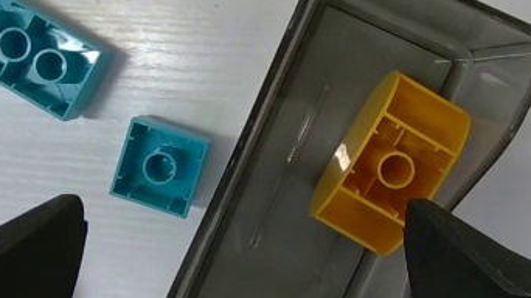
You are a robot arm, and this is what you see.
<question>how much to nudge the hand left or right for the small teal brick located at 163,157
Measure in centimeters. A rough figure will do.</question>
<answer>left 4</answer>
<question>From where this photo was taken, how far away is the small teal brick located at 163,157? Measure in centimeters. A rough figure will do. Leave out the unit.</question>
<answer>25</answer>
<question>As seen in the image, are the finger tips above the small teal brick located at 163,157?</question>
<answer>no</answer>
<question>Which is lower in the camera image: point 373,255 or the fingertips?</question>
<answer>point 373,255</answer>
